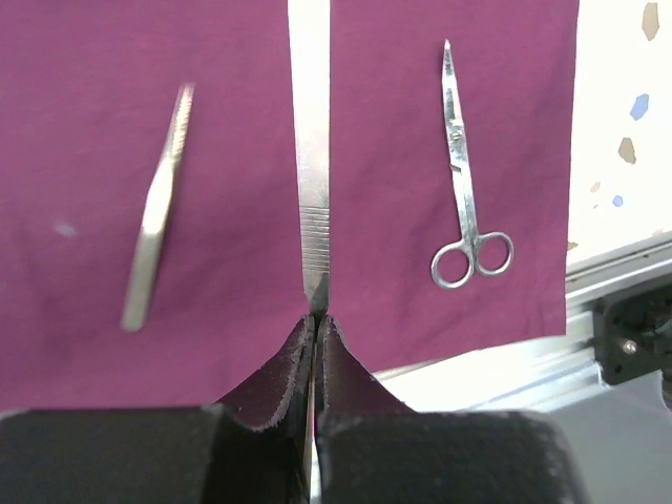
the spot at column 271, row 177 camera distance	21.4 centimeters
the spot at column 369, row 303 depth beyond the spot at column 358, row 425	21.2 centimeters
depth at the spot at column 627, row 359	28.7 centimeters
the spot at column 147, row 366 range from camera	23.1 centimeters
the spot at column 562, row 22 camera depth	21.8 centimeters
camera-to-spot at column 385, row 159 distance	22.2 centimeters
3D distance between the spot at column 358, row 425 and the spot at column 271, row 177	19.3 centimeters
